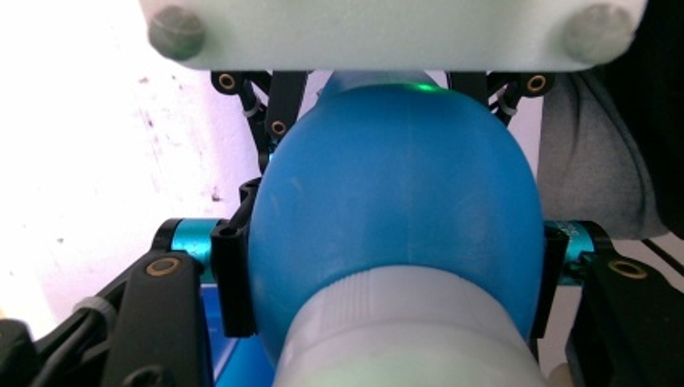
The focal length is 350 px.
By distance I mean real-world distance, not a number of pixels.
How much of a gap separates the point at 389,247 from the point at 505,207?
0.080 ft

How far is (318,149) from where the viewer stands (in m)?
0.071

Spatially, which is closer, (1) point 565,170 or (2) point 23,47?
(2) point 23,47

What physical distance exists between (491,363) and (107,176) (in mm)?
326

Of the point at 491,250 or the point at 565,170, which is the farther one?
the point at 565,170

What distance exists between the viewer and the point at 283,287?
0.069 metres

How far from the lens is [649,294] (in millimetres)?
65

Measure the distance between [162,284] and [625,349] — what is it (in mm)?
81

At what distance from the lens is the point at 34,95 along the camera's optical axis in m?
0.267

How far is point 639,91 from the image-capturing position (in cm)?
28.9

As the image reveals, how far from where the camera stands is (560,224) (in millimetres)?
90

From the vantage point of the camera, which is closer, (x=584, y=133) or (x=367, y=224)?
(x=367, y=224)

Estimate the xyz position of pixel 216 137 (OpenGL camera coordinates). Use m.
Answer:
(-0.098, 0.044, -0.272)

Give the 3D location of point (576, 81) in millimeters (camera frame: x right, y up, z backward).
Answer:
(231, 111, -342)

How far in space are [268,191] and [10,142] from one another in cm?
33.0

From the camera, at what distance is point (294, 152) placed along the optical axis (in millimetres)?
73

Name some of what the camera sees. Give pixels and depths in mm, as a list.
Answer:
- whitish ribbed collar (404,323): 50 mm

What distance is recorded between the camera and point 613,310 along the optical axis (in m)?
0.061
